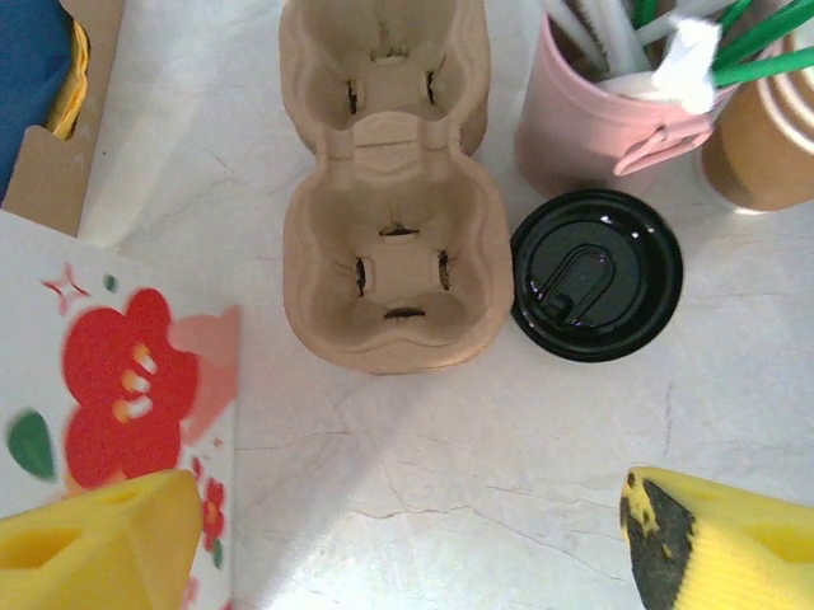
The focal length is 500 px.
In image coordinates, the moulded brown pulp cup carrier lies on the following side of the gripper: left.
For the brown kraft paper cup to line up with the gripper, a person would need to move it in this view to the left.
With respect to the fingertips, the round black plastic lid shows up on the right side of the frame.
